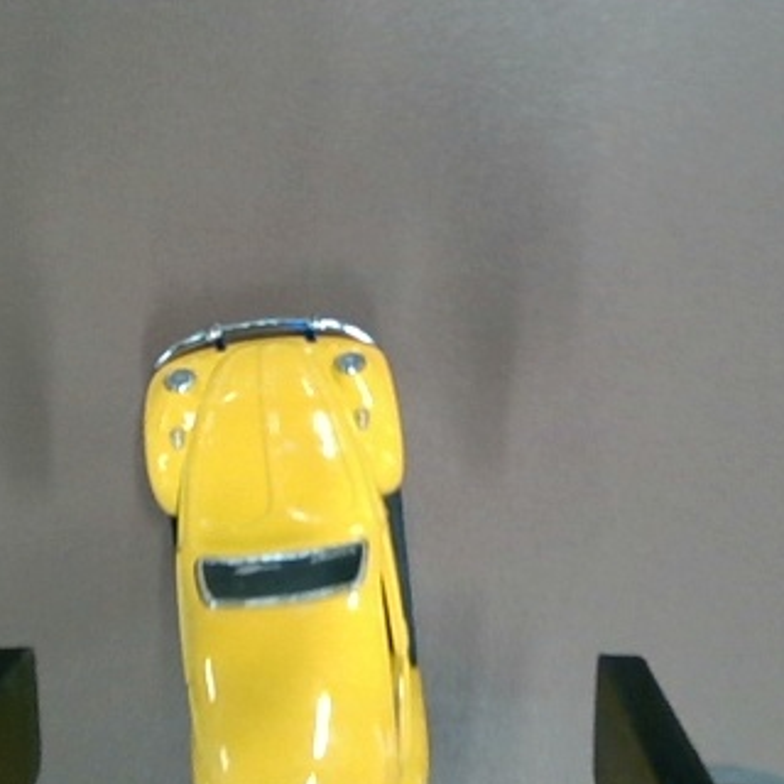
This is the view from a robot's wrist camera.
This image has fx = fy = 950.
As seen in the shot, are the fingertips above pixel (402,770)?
Yes
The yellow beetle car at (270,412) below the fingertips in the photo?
No
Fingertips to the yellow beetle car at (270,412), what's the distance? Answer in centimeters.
About 4.6 cm
